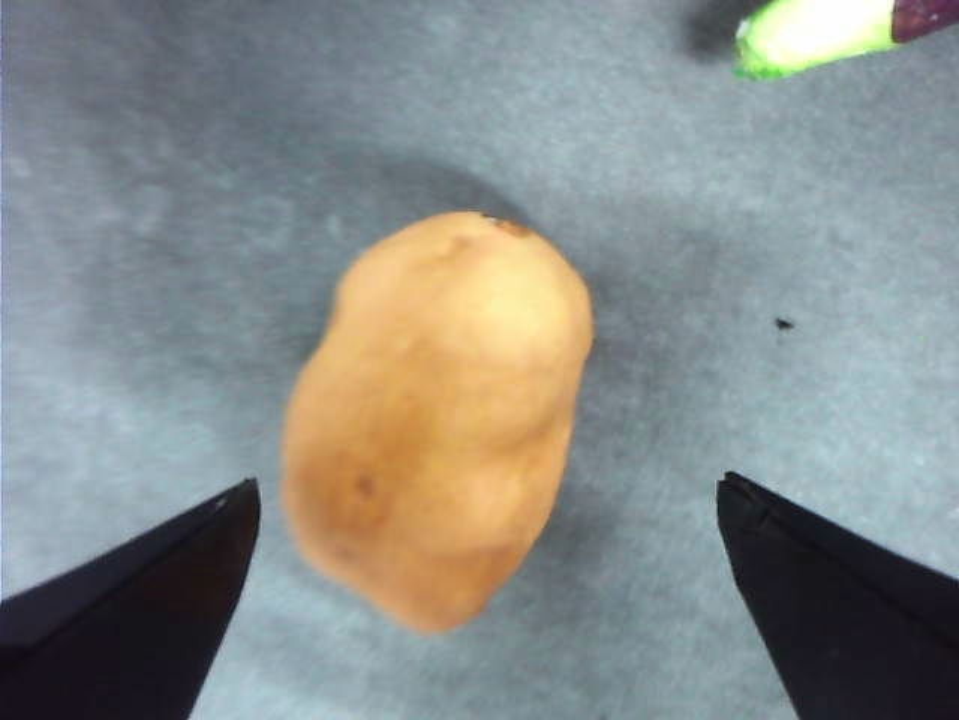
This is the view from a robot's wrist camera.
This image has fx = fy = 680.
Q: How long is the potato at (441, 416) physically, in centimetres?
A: 8.7 centimetres
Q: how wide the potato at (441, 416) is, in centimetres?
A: 6.2 centimetres
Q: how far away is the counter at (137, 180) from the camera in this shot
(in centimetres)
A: 20.1 centimetres
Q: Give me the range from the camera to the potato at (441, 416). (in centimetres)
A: 13.2 centimetres
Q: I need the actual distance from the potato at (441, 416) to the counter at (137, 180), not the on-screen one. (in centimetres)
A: 13.3 centimetres
